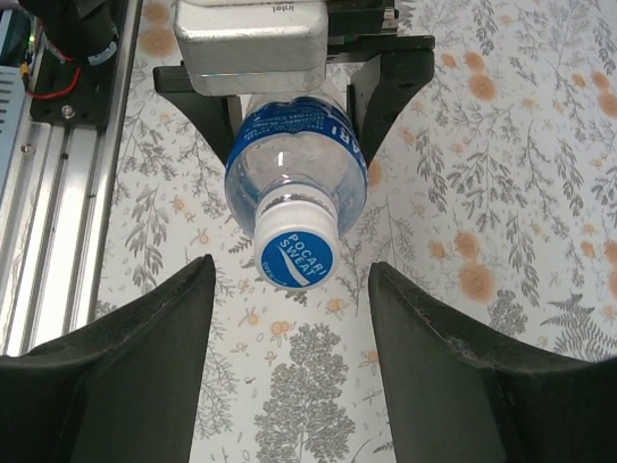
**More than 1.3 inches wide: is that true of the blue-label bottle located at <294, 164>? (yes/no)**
Yes

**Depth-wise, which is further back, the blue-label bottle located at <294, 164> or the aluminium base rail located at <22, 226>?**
The aluminium base rail

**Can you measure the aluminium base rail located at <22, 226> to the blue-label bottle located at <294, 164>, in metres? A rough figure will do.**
Approximately 0.33 metres

